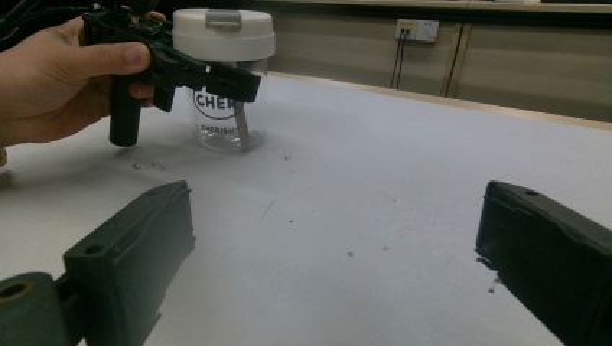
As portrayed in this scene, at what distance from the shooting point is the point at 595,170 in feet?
0.900

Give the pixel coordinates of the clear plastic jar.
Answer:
[221, 118]

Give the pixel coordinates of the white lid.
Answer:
(224, 32)

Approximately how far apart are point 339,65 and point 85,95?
1.464 m

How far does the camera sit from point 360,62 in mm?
1538

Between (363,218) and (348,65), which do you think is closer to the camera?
(363,218)

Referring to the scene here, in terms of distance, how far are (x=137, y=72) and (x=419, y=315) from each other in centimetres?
23.3

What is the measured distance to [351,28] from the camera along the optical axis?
147.5 cm

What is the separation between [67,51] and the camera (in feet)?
0.669

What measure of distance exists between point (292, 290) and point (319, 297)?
15 millimetres

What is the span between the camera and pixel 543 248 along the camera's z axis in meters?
0.071

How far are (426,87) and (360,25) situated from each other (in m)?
0.425

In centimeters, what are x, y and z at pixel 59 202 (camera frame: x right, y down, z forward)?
(-18.1, 2.2, 22.9)

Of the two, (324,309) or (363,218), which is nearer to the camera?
(324,309)

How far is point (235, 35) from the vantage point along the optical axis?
235 mm

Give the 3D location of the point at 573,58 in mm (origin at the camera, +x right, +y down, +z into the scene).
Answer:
(1015, -433, 1179)

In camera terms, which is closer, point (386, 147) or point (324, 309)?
point (324, 309)

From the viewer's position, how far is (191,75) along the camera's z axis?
22.1cm

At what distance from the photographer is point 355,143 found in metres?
0.315
